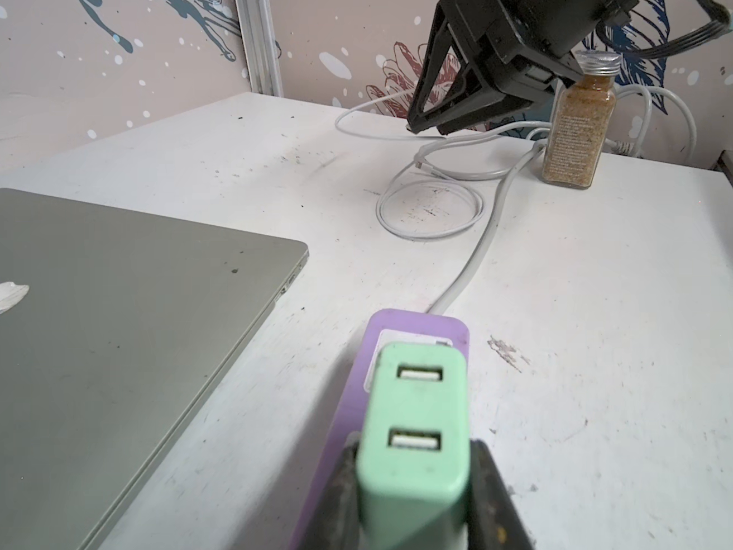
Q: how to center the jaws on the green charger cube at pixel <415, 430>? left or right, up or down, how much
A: 0.003 m to the right, 0.012 m up.
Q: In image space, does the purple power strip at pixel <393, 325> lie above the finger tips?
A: Yes.
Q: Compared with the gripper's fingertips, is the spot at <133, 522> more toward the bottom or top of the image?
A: Bottom.
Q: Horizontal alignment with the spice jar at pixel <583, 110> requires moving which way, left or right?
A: Right.
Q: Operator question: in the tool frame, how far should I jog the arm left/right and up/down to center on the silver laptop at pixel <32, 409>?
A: 0.166 m to the left, 0.048 m down.
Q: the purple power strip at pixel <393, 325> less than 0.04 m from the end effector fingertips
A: No.
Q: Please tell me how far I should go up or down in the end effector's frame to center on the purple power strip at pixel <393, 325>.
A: 0.021 m down.
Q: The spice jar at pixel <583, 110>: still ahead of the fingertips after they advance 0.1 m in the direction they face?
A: Yes.
